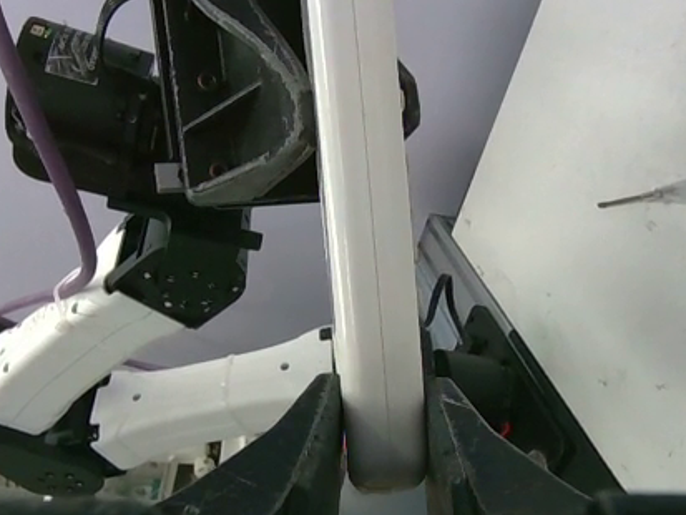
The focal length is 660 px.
> Where along the depth axis is the point at (220, 175), counting from the camera? (Unit: millimetres) Number only.
222
> How much is the distance from the point at (648, 311) to the point at (359, 128)? (Unit: millimetres) Number only.
326
> the point at (170, 276) vs the point at (537, 490), which is further away
point at (170, 276)
> Please estimate how far the point at (92, 457) lies from the point at (220, 175). (Unit: millimetres) Number only.
365
